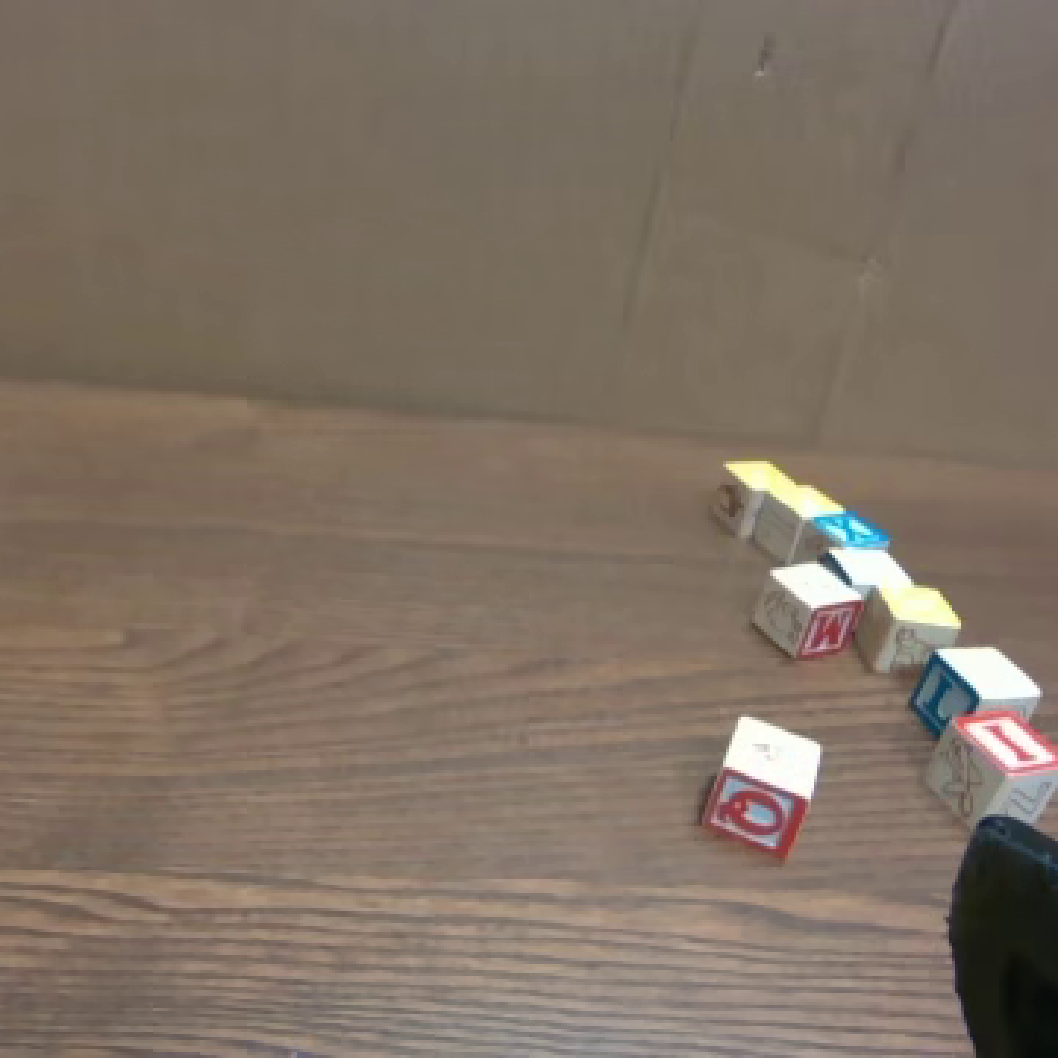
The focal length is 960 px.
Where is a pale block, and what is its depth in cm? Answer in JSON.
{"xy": [809, 606], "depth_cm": 41.2}
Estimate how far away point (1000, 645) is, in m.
0.45
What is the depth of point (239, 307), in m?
0.60
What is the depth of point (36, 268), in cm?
58.2
